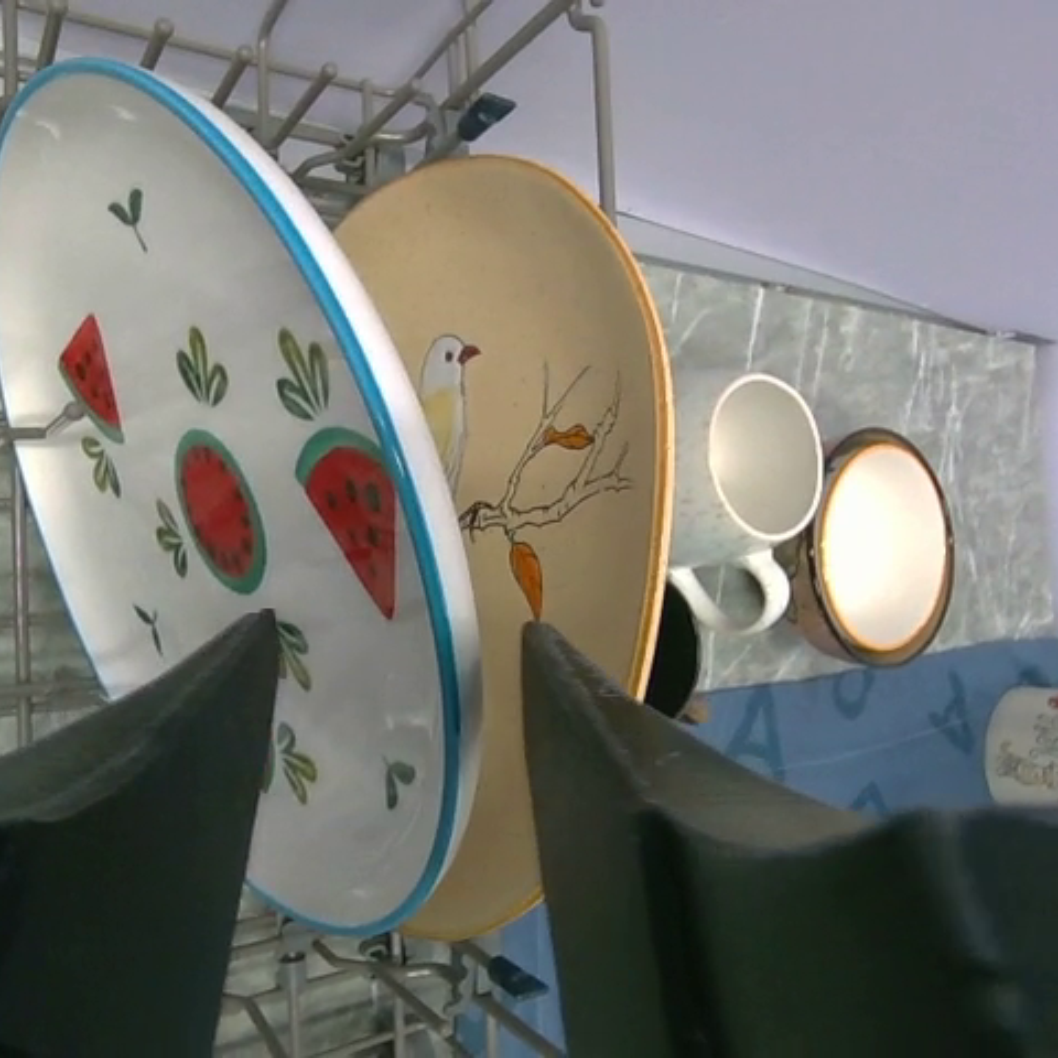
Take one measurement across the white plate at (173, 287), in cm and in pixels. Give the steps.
Physical size ≈ 18.4 cm
Opposite edges: (76, 60), (399, 923)
Size in the image = √((399 - 76)² + (923 - 60)²) = 921 px
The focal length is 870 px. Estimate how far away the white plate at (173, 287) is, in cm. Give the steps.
Depth = focal length · physical size / size in the image = 870 · 18.4 / 921 = 17.4 cm
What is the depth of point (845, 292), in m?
0.572
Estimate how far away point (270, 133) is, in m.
0.335
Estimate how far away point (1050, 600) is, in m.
0.676
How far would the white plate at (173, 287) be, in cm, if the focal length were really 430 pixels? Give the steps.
Depth = focal length · physical size / size in the image = 430 · 18.4 / 921 = 8.6 cm
